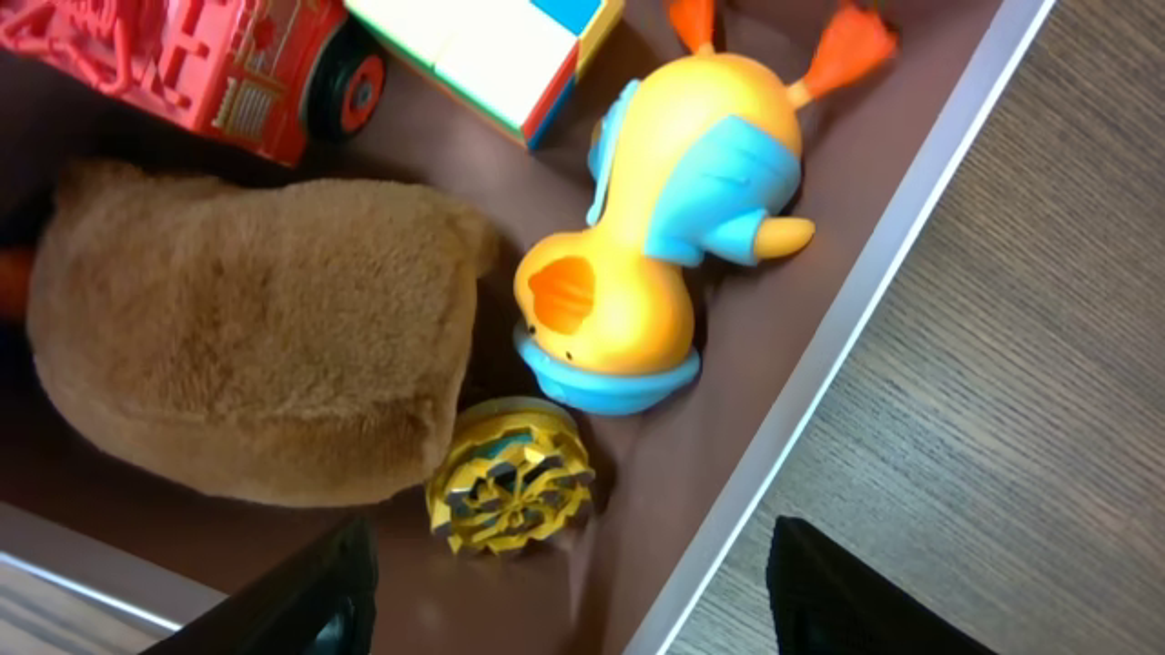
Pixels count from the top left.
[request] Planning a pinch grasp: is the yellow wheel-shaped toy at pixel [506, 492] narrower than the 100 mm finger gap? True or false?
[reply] True.
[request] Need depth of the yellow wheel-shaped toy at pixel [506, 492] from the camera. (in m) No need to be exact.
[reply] 0.18 m.
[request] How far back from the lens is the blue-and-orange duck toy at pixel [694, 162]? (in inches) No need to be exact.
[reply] 6 in.
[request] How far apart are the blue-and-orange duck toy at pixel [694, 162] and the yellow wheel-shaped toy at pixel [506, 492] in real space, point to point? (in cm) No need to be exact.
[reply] 11 cm.
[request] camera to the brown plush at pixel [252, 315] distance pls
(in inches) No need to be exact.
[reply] 5 in.
